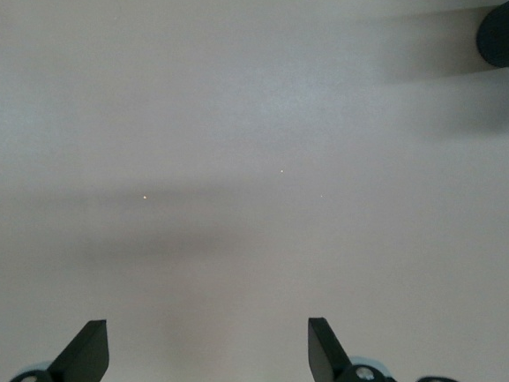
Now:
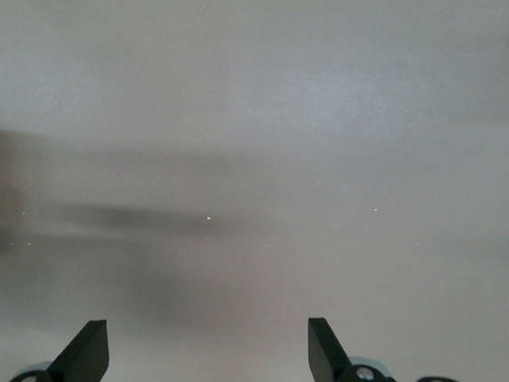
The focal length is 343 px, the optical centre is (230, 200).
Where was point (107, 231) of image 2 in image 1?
[58, 221]
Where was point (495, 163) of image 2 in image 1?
[368, 121]
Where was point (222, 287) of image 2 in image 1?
[166, 256]
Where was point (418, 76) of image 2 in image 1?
[296, 57]
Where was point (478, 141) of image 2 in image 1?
[352, 105]
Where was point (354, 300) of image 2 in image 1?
[278, 252]
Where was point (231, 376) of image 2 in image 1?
[186, 337]
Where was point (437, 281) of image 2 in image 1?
[342, 225]
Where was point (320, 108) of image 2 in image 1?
[223, 92]
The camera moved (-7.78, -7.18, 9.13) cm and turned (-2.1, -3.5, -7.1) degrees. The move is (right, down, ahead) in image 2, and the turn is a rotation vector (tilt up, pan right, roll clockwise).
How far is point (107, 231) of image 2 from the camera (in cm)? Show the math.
Match in image 1: (58, 221)
Lens distortion: small
Corrected for the turn = (58, 221) rotated by (2.1, 3.5, 7.1) degrees = (83, 188)
Parallax in y = 188 - 231 = -43 px
Pixels from centre = 188 - 200 = -12 px
Depth = (focal length · move down - pixels from centre · move ahead) / parallax = (343 · (-7.18) - (-12) · 9.13) / (-43) = (-2462.74 - (-109.56)) / (-43) = -2353.18 / (-43) = 54.7 cm
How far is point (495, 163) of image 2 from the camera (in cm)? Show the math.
Match in image 1: (368, 121)
Lens distortion: small
Corrected for the turn = (368, 121) rotated by (2.1, 3.5, 7.1) degrees = (404, 125)
Parallax in x = 404 - 495 = -91 px
Pixels from centre = 404 - 230 = 174 px
Depth = (focal length · move right - pixels from centre · move ahead) / parallax = (343 · (-7.78) - 174 · 9.13) / (-91) = (-2668.54 - 1588.62) / (-91) = -4257.16 / (-91) = 46.8 cm
